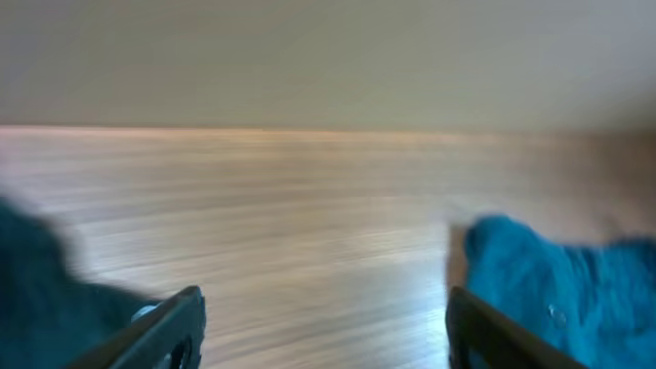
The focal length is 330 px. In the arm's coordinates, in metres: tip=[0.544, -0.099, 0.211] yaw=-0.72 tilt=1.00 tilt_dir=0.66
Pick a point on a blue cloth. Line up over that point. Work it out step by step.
Blue cloth: pixel (575, 292)
Going straight down, the gripper lands at: (254, 349)
Gap right in the image ≈ 0.358 m
Gap up in the image ≈ 0.065 m
Image right, in the arm's axes = (cos(yaw), sin(yaw)) = (cos(-0.72), sin(-0.72)) = (0.752, -0.659)
Image up, in the arm's axes = (-sin(yaw), cos(yaw)) = (0.659, 0.752)
Move = gap right · image right + gap up · image up = 0.358 · (0.752, -0.659) + 0.065 · (0.659, 0.752) = (0.312, -0.187) m
New position = tip + move = (0.544, -0.099) + (0.312, -0.187) = (0.856, -0.286) m
Distance to move = √(0.312² + (-0.187)²) = 0.364 m
Lined up already (within 0.02 m)? 0.364 ≥ 0.02, so no
